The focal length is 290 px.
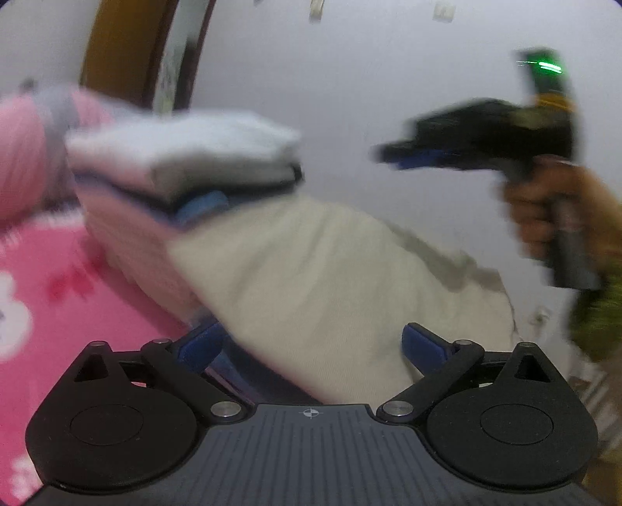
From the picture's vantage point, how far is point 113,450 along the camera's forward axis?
0.125ft

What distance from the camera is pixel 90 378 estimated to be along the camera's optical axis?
69mm

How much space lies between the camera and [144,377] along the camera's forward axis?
0.263ft

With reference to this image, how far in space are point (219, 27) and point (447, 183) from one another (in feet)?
5.248

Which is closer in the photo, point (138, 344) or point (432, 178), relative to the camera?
point (138, 344)

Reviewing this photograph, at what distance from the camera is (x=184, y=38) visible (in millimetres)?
1912

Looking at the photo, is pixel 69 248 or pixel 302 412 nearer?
pixel 302 412

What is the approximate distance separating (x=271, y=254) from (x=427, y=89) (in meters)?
1.110

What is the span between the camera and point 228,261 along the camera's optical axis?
167mm

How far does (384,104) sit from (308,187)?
513 millimetres

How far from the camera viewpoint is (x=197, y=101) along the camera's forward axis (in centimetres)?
155.0

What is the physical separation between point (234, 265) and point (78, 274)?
12.17 inches

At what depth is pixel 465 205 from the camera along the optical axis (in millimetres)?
1002

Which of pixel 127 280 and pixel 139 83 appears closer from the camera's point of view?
pixel 127 280

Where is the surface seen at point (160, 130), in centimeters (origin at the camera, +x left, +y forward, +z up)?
(14.3, 22.9, 11.8)

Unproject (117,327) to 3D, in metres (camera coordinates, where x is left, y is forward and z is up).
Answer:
(0.208, 0.253, -0.076)

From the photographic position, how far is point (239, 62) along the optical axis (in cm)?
132.2
